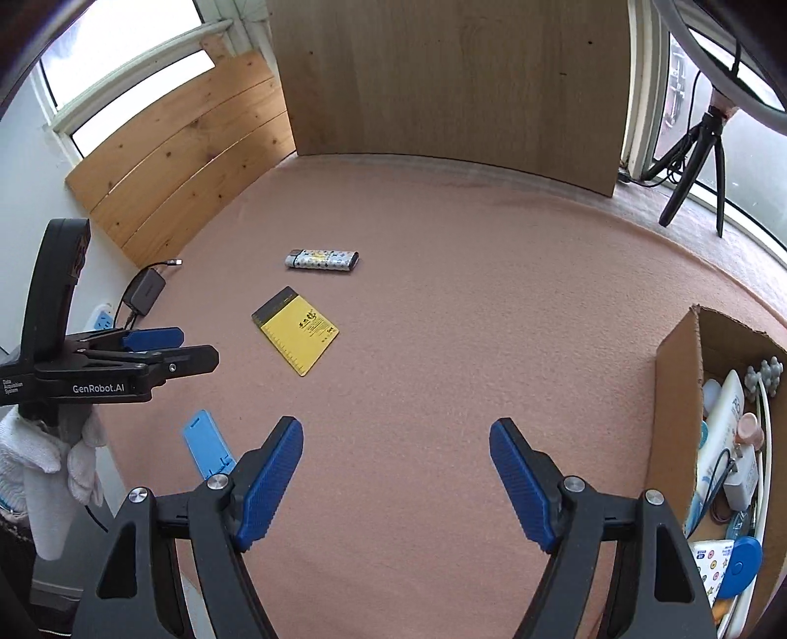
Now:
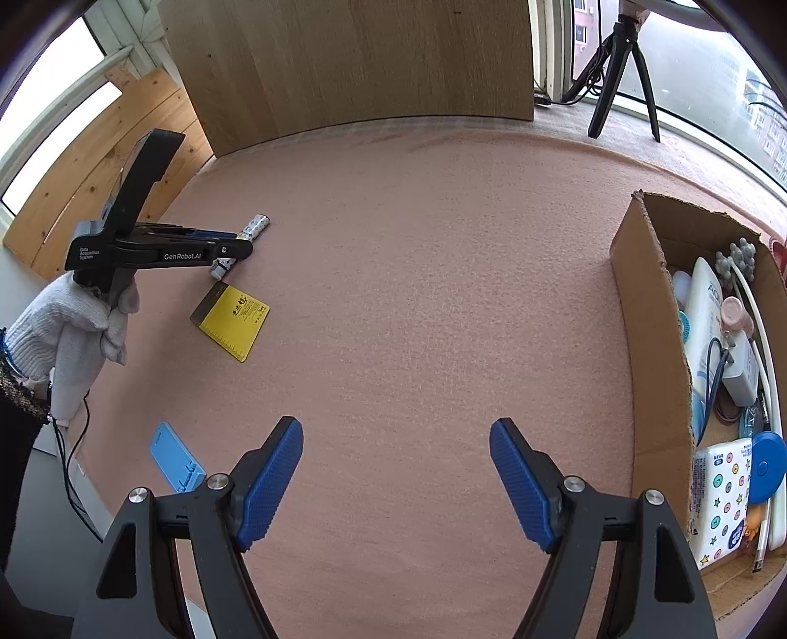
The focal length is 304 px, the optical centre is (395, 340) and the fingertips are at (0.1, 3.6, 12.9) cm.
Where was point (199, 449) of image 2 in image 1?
[237, 445]
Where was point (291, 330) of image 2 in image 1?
[357, 358]
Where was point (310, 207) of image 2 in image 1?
[392, 238]
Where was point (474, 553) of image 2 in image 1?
[478, 594]
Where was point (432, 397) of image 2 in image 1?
[477, 454]
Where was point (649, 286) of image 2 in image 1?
[683, 393]
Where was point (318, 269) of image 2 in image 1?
[394, 306]
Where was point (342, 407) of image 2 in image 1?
[394, 444]
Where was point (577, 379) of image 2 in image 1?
[602, 463]
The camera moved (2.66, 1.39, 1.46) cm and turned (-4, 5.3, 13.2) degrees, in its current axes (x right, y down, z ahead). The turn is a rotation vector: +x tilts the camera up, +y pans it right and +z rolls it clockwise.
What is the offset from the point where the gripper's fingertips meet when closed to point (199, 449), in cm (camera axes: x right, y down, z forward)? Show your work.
In image 1: (237, 445)
Lens distortion: too large to triangulate
Estimated depth ≈ 18.0 cm
Right of the camera ≈ -14.5 cm
Down from the camera ≈ 8.0 cm
Offset = (right, down, depth) - fingertips = (-14.5, 8.0, 18.0) - (0.1, 3.6, 12.9) = (-14.6, 4.4, 5.1) cm
Would closing now pinch that exact spot? no
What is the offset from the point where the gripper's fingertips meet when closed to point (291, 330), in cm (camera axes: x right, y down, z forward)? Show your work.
In image 1: (357, 358)
Lens distortion: too large to triangulate
Estimated depth ≈ 20.1 cm
Right of the camera ≈ -7.2 cm
Down from the camera ≈ -0.7 cm
Offset = (right, down, depth) - fingertips = (-7.2, -0.7, 20.1) - (0.1, 3.6, 12.9) = (-7.3, -4.3, 7.2) cm
Would closing now pinch that exact spot? no
